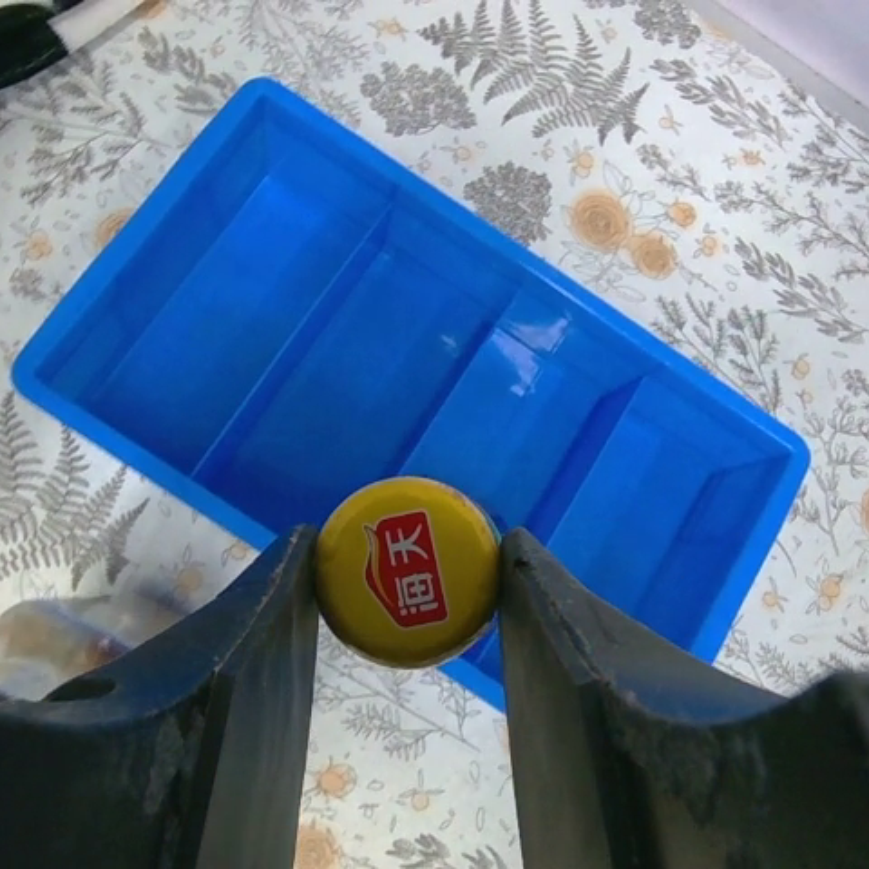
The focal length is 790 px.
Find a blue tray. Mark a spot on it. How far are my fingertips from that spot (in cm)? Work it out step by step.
Where the fingertips would meet: pixel (408, 540), depth ≈ 14.9 cm
Blue tray: pixel (312, 339), depth ≈ 43.6 cm
Forward = object depth - fingertip depth = 43.6 - 14.9 = 28.7 cm
Right of the fingertips ≈ -5.5 cm
Down from the fingertips ≈ -7.6 cm
Straight-line distance = sqrt(forward^2 + right^2 + down^2) = sqrt(28.7^2 + (-5.5)^2 + (-7.6)^2) = 30.2 cm
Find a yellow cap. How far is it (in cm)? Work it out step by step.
Position in the image: (408, 534)
Edge pixels: (406, 477), (406, 667)
Size in the image = 667 - 477 = 190 px
Real size ≈ 3.2 cm
Depth = focal length * real size / size in the image = 790 * 3.2 / 190 = 13.3 cm
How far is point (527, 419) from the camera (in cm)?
46.5
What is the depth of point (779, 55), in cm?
54.8
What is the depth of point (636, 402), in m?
0.452
